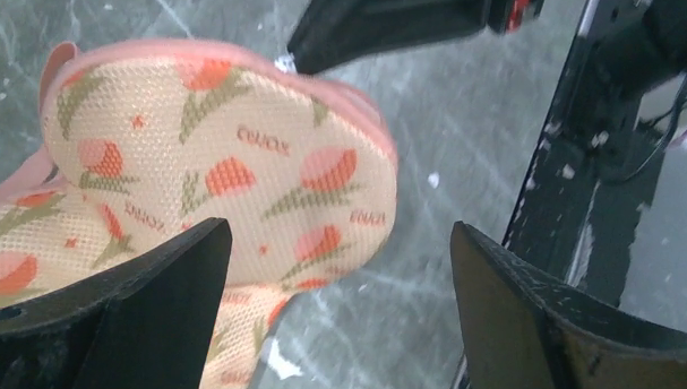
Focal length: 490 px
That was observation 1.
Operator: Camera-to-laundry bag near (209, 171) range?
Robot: 214 millimeters
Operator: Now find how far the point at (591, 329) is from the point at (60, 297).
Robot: 88 millimeters
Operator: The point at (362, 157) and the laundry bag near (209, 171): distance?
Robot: 67 millimeters
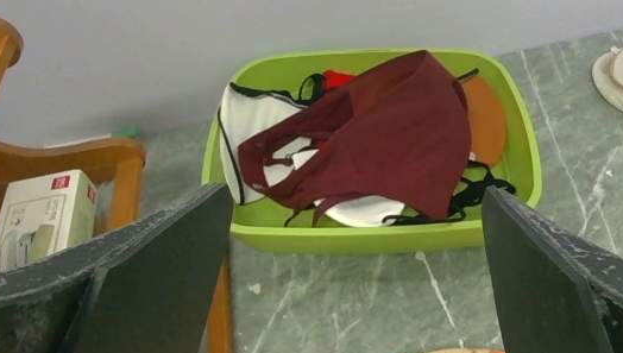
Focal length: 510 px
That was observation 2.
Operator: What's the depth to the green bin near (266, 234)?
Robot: 503 millimeters
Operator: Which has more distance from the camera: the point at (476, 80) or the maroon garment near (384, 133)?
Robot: the point at (476, 80)
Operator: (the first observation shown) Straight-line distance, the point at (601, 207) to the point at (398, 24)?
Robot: 312 millimeters
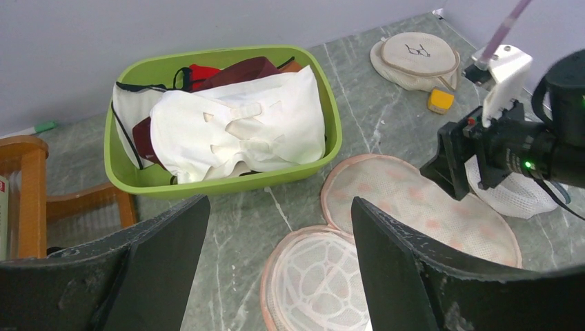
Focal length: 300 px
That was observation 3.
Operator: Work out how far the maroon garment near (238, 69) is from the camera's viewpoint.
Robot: 461 millimeters
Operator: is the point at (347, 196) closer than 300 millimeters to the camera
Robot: no
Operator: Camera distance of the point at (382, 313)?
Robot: 98 millimeters
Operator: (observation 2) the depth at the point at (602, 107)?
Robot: 658 millimeters
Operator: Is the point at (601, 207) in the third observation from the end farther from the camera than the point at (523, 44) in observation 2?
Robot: no
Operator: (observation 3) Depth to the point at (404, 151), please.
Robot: 547 millimeters
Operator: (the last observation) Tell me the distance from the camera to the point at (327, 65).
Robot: 657 millimeters
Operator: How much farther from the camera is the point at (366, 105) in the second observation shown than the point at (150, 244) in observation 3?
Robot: 493 millimeters
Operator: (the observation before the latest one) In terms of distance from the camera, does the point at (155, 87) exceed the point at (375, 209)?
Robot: yes
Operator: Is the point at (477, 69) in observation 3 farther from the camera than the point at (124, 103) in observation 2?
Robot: no
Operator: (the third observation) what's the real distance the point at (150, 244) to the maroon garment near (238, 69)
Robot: 414 millimeters
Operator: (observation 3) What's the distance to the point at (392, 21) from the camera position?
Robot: 746 millimeters
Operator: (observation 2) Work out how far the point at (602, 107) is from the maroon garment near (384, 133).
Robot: 342 millimeters
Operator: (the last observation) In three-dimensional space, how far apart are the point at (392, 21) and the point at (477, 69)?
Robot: 529 millimeters
